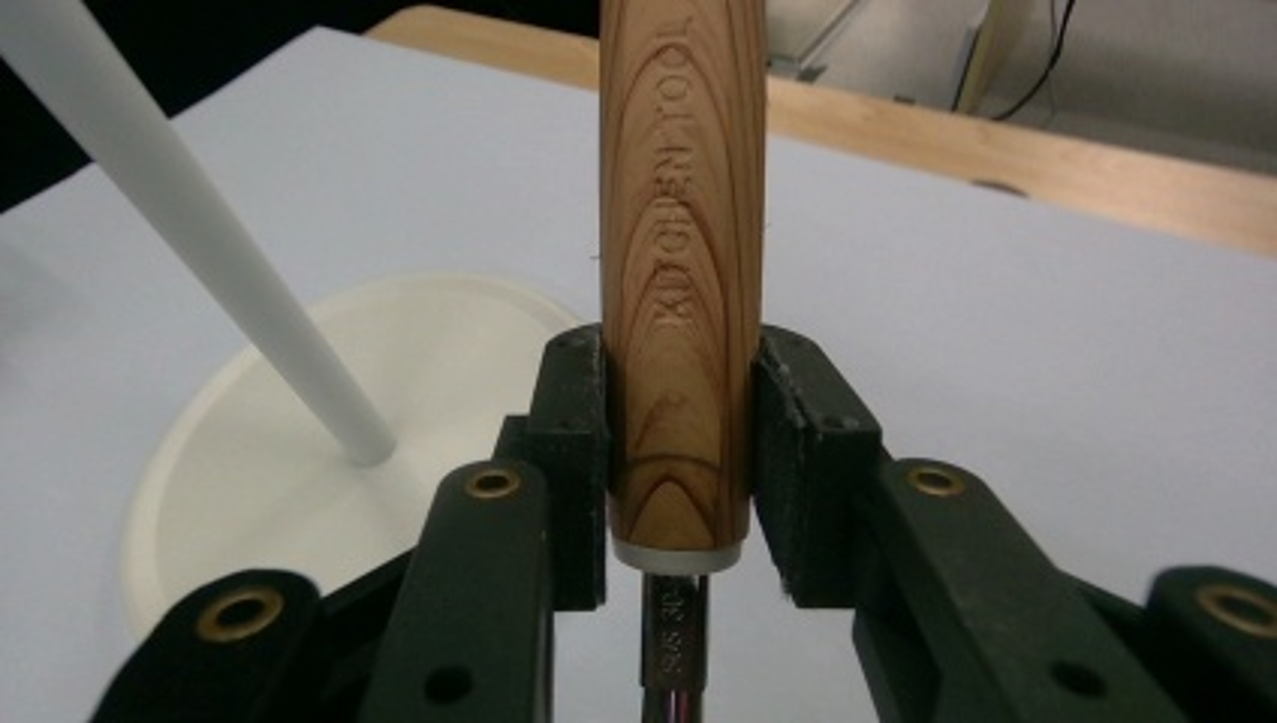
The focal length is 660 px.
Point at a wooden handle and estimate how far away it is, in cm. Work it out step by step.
Location: (679, 284)
Endpoints: (603, 287), (760, 287)
Size in pixels = 760 - 603 = 157 px
Physical size ≈ 2.3 cm
Distance = focal length × physical size / size in pixels = 660 × 2.3 / 157 = 9.7 cm
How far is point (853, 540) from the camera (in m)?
0.08
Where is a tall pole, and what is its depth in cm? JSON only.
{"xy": [194, 227], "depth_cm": 18.1}
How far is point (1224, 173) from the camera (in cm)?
35.1
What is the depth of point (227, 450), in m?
0.28
